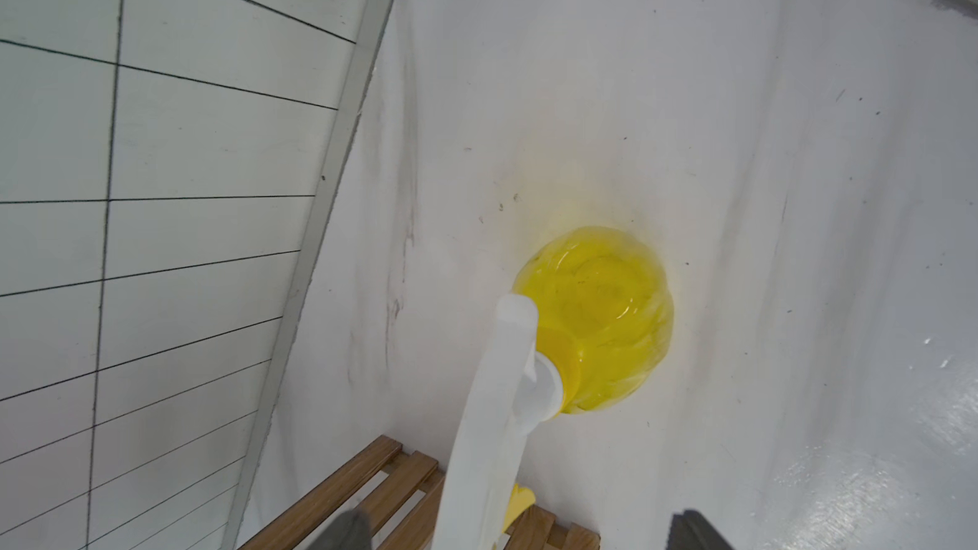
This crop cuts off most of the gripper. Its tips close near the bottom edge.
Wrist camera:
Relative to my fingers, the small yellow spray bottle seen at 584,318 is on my right.
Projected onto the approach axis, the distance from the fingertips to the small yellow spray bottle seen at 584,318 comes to 3.8 inches.
